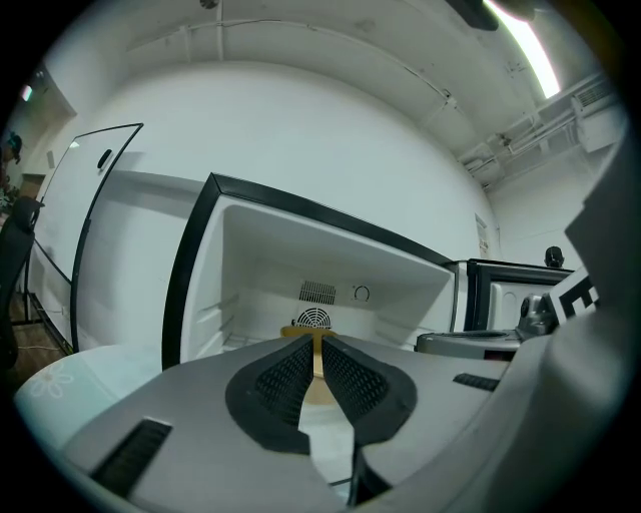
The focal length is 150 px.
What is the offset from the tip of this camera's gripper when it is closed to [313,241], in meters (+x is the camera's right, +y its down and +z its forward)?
(-0.016, -0.070, 0.070)

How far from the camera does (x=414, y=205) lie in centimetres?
90.5

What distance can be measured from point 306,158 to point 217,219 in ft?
2.576

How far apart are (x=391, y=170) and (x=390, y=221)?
0.400 m

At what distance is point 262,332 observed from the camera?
298 millimetres

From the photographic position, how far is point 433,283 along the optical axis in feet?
0.829

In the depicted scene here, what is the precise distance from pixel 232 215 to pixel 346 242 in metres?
0.125

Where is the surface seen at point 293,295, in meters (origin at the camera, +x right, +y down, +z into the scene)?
(-0.061, 0.090, 0.336)

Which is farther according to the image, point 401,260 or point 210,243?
point 401,260

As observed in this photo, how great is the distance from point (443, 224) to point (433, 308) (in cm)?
110.0

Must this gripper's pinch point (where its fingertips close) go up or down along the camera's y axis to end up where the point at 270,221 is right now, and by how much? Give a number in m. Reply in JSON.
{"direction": "up", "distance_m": 0.088}

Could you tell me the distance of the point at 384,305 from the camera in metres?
0.375

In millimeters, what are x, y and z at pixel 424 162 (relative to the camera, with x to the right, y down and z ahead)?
(915, -825, 1059)

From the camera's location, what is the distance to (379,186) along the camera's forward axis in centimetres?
84.0

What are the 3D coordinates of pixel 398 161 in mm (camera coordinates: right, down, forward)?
(573, -697, 941)

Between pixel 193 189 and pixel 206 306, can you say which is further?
pixel 193 189

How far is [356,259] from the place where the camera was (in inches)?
8.60

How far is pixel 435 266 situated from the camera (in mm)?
207

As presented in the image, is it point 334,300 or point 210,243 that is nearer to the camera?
point 210,243

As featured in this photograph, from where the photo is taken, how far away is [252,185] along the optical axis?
5.37 inches

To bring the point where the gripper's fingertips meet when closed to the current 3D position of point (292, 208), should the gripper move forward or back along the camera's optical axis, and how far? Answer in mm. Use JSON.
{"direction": "forward", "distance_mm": 37}

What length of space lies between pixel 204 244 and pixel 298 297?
25.2cm

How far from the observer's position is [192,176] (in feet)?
1.823

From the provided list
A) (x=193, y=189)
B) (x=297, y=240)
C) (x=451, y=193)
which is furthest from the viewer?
(x=451, y=193)

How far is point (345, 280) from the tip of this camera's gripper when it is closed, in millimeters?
277

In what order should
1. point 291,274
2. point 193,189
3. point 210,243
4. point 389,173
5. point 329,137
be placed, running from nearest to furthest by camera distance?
1. point 210,243
2. point 291,274
3. point 193,189
4. point 329,137
5. point 389,173

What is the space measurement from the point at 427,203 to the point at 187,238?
4.257 feet
